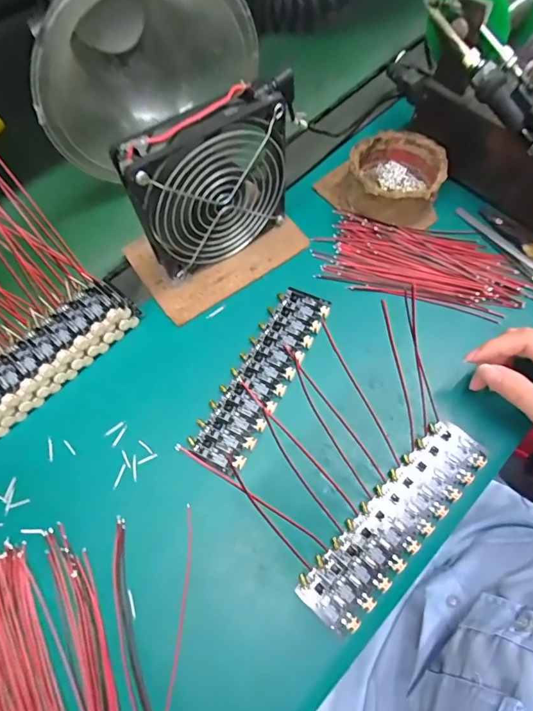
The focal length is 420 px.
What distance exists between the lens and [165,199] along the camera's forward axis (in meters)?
0.295

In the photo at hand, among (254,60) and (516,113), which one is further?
(254,60)

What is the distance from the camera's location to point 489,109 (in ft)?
1.123

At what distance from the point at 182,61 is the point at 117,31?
57 millimetres

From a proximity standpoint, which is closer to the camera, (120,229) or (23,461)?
(23,461)

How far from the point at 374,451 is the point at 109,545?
0.202m

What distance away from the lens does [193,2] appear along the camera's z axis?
0.320 m

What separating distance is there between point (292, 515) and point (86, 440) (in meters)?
0.168

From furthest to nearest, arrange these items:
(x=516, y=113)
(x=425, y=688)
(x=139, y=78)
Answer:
1. (x=139, y=78)
2. (x=516, y=113)
3. (x=425, y=688)

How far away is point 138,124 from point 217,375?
24.8 centimetres

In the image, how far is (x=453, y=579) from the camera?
359mm

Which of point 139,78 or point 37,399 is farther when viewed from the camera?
point 139,78

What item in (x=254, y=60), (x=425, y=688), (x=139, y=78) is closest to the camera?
(x=425, y=688)

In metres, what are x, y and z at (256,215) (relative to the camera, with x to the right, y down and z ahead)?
(-0.008, -0.118, 0.365)

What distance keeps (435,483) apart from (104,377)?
270 mm

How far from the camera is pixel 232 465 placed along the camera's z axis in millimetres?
305

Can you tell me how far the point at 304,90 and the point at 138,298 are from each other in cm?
39.0

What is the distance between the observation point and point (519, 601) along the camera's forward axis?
10.06 inches

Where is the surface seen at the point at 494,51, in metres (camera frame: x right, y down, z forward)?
(0.177, -0.232, 0.326)

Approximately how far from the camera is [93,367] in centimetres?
34.9

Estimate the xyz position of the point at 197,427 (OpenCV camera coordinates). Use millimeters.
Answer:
(-52, 57, 321)

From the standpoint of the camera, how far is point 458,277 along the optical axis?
1.191ft

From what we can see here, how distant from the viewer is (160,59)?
0.396 meters
